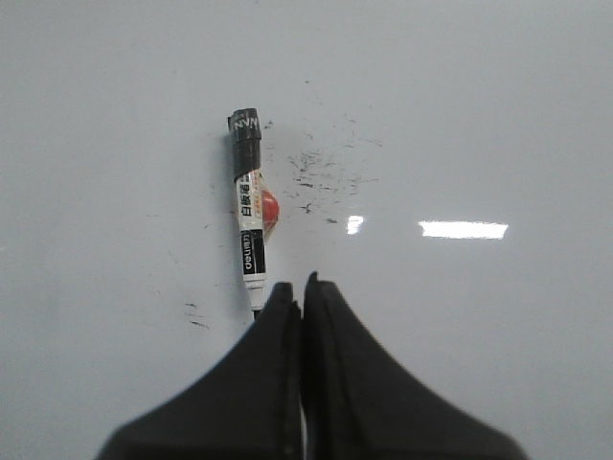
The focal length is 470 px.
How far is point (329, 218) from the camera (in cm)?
32.7
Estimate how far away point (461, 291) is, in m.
0.328
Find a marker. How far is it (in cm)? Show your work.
Position in the image: (243, 124)
Edge pixels: (236, 214), (262, 211)
Span in the image = √((262 − 236)² + (214 − 211)²) = 26 px
Physical span ≈ 1.7 cm
Distance = focal length × physical span ÷ span in the image = 470 × 1.7 ÷ 26 = 30.7 cm
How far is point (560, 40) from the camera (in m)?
0.337
